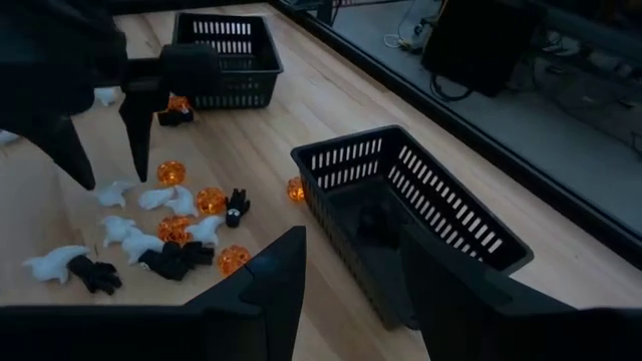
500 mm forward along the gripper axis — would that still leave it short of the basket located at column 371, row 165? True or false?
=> false
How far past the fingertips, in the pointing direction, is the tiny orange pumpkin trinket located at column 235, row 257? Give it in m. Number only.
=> 0.110
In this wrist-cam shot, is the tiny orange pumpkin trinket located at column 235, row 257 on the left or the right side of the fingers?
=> left
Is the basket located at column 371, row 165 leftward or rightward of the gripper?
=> right
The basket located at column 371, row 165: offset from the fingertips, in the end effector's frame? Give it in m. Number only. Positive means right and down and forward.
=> 0.033, 0.041, 0.203
